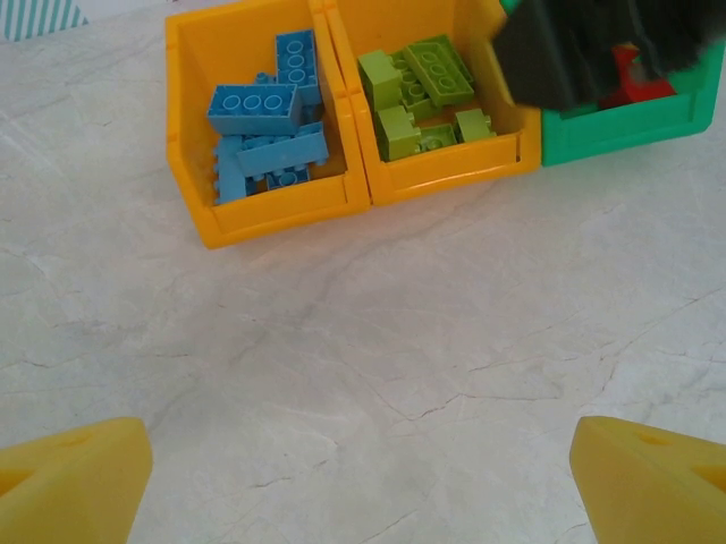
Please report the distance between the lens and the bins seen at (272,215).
around 306 mm
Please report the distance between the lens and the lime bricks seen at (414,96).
around 346 mm
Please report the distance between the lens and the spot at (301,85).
around 340 mm
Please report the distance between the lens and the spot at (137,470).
around 89 mm
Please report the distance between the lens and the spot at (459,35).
around 371 mm
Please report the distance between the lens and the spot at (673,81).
around 315 mm
